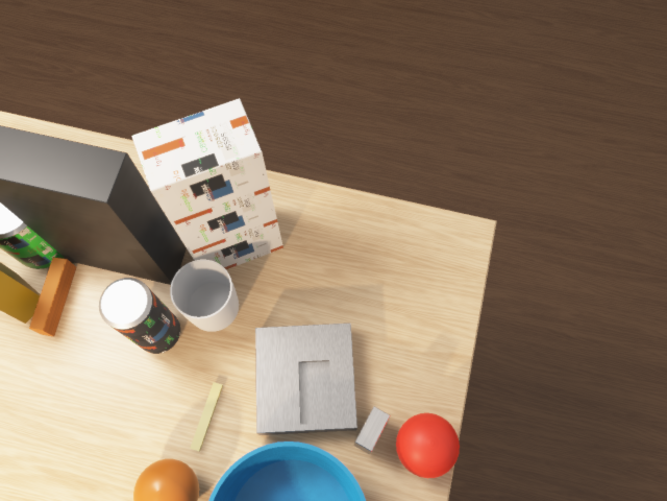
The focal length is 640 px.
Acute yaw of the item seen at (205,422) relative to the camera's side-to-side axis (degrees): 74 degrees
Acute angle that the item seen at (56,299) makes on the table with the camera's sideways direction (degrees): 80 degrees
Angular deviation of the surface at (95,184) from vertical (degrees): 90 degrees
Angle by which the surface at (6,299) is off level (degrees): 90 degrees
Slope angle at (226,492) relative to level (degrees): 81 degrees
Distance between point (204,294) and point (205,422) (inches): 6 inches
